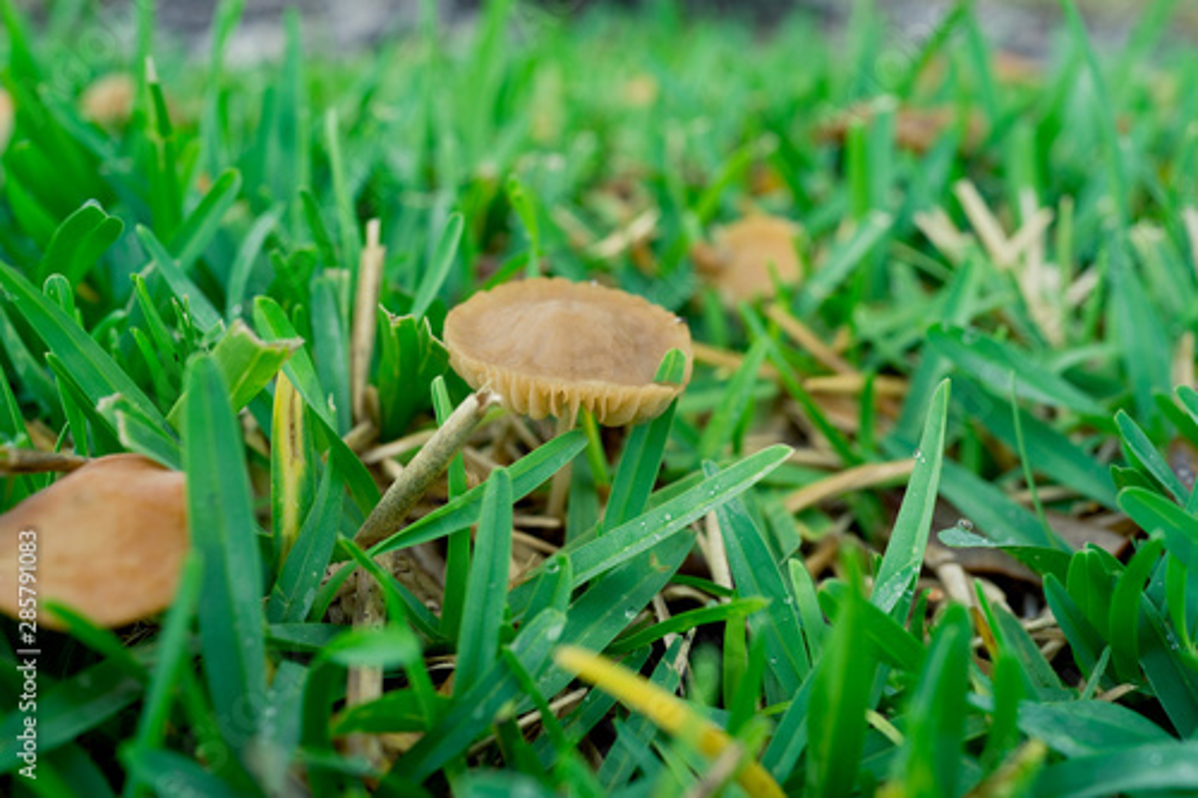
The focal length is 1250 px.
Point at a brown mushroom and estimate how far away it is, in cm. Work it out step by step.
Pixel: (566, 348)
Endpoints: (446, 331), (688, 367)
Span in pixels = √((688 − 446)² + (367 − 331)²) = 245 px
Actual span ≈ 3.2 cm
Depth = focal length × actual span ÷ span in pixels = 1250 × 3.2 ÷ 245 = 16.3 cm
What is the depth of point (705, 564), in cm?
17.1
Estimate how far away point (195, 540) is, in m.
0.13
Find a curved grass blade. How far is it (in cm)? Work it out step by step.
Pixel: (226, 552)
Endpoints: (202, 355), (240, 748)
Span in pixels = √((240 − 202)² + (748 − 355)²) = 395 px
Actual span ≈ 4.1 cm
Depth = focal length × actual span ÷ span in pixels = 1250 × 4.1 ÷ 395 = 13.0 cm
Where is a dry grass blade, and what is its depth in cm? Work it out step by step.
Pixel: (849, 482)
Endpoints: (787, 502), (914, 463)
Span in pixels = √((914 − 787)² + (502 − 463)²) = 133 px
Actual span ≈ 2.0 cm
Depth = focal length × actual span ÷ span in pixels = 1250 × 2.0 ÷ 133 = 18.8 cm
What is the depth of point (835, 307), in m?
0.22
